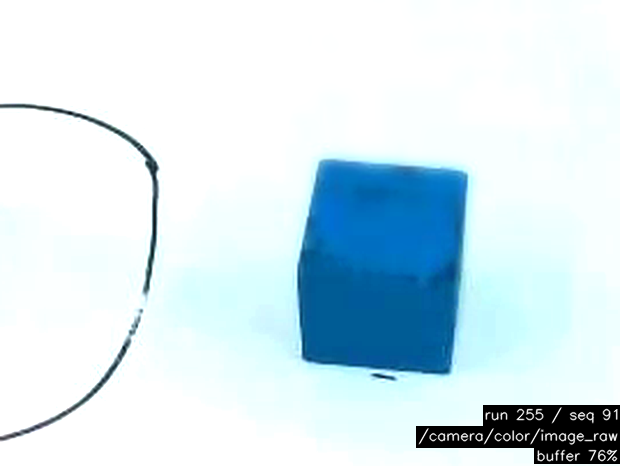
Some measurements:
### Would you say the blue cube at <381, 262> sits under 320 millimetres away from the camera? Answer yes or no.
no

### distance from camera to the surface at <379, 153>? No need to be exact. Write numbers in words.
five hundred thirty-five millimetres

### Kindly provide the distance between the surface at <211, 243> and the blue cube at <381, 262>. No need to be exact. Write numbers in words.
ninety-seven millimetres

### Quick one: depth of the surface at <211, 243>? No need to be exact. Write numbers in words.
five hundred nine millimetres

